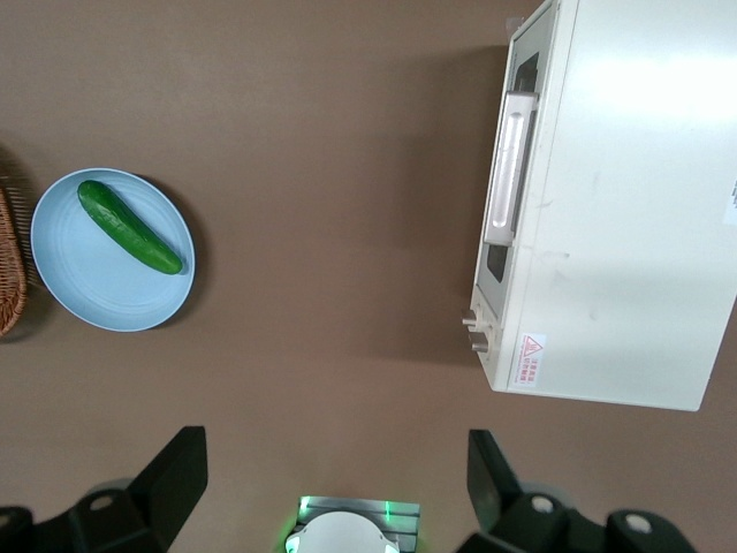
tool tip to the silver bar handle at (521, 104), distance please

32.9 centimetres

